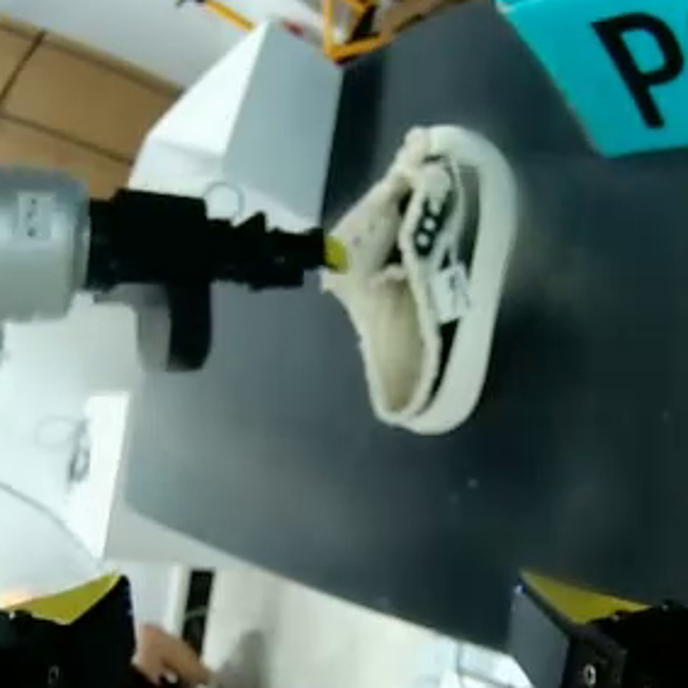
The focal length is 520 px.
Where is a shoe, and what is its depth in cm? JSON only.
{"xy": [429, 239], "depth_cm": 33.4}
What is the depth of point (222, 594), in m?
1.809
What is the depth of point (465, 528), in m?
0.347
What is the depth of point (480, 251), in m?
0.354
